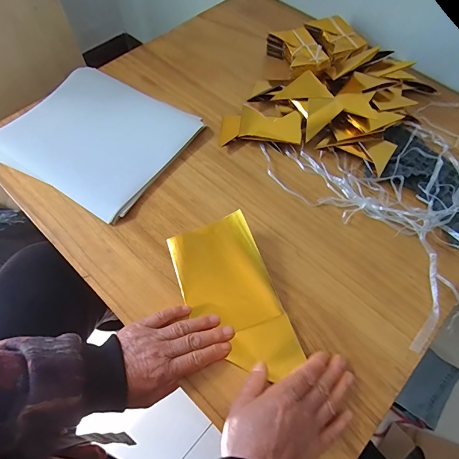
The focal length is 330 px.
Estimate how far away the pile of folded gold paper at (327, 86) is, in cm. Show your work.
Edge pixels: (267, 38), (409, 116)
Actual size ~ 26.7 cm
Apparent size = sqrt((409 - 267)**2 + (116 - 38)**2) = 162 px
Depth = focal length * actual size / apparent size = 330 * 26.7 / 162 = 54.4 cm
